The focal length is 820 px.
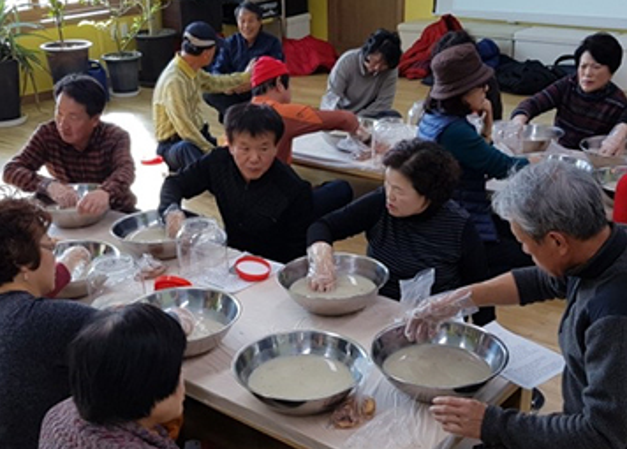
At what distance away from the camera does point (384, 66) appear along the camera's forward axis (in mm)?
4118

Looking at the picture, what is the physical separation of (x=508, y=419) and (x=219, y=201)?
1.47 metres

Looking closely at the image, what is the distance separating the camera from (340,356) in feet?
6.61

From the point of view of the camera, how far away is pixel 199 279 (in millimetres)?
2396

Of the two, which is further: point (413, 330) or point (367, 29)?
point (367, 29)

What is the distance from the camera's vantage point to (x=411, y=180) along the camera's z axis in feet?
7.66

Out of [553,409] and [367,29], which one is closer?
[553,409]

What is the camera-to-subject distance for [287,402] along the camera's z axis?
179cm

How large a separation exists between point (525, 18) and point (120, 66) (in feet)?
11.4

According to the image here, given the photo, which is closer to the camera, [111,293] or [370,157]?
[111,293]

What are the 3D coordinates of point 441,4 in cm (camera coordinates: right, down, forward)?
(117, -201, 762)

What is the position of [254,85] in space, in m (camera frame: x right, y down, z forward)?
(-0.27, -0.64, 3.77)

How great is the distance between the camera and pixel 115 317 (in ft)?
4.29

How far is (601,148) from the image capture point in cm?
338

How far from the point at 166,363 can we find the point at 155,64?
6225 millimetres

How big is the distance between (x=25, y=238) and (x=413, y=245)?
1.15m

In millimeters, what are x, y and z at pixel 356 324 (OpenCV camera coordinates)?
(113, 264, 2145)

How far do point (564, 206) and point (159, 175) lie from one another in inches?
142

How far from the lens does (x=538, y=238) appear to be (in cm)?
164

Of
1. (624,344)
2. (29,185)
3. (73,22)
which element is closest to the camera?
(624,344)

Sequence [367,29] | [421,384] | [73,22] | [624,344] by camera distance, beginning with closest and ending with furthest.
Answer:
[624,344] → [421,384] → [73,22] → [367,29]

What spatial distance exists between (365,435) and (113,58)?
5.63 meters

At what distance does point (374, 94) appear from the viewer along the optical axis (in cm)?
427
